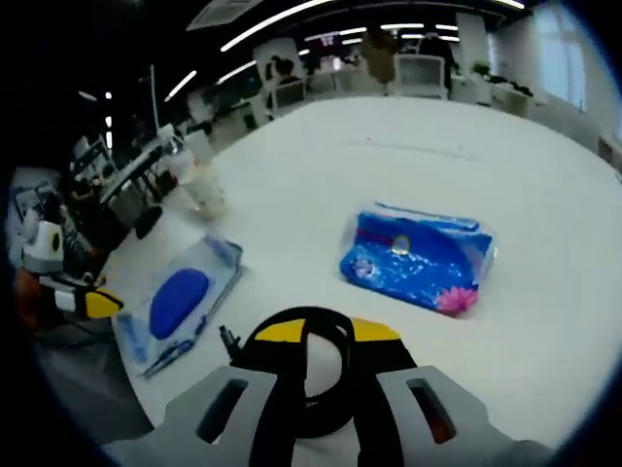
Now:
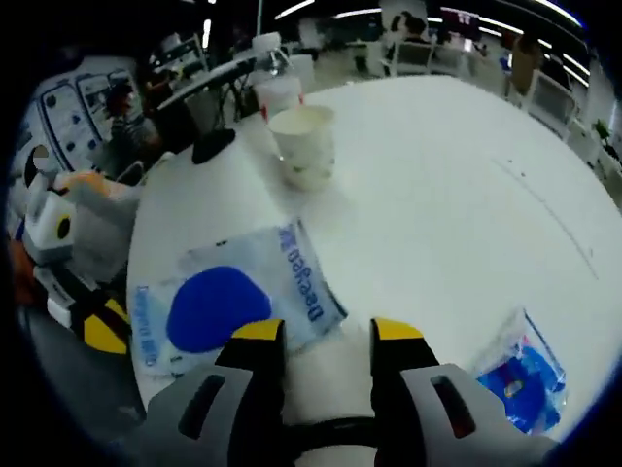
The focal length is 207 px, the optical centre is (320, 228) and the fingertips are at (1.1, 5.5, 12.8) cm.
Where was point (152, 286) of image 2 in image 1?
[134, 312]
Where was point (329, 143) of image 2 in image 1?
[214, 179]
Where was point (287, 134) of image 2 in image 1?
[188, 182]
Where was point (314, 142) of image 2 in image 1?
[204, 182]
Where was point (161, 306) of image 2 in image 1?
[143, 321]
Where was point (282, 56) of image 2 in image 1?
[177, 140]
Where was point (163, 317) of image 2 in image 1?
[146, 324]
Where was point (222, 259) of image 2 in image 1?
[175, 269]
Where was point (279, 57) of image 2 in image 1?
[176, 141]
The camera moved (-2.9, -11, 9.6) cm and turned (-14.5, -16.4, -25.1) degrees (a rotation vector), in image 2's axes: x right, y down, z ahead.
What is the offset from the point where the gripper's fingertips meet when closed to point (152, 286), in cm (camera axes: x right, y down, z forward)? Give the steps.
Same point in image 1: (134, 312)
Lens distortion: too large to triangulate
Estimated depth ~ 16.2 cm
Right of the camera ~ -18.4 cm
Down from the camera ~ 6.4 cm
Offset = (right, down, depth) - fingertips = (-18.4, 6.4, 16.2) - (1.1, 5.5, 12.8) = (-19.5, 0.9, 3.4) cm
Between the fingers? no
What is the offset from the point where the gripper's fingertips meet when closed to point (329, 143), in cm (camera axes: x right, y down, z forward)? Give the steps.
Same point in image 1: (214, 179)
Lens distortion: too large to triangulate
Estimated depth ~ 18.3 cm
Right of the camera ~ 0.8 cm
Down from the camera ~ -8.0 cm
Offset = (right, down, depth) - fingertips = (0.8, -8.0, 18.3) - (1.1, 5.5, 12.8) = (-0.3, -13.5, 5.5) cm
Between the fingers? no
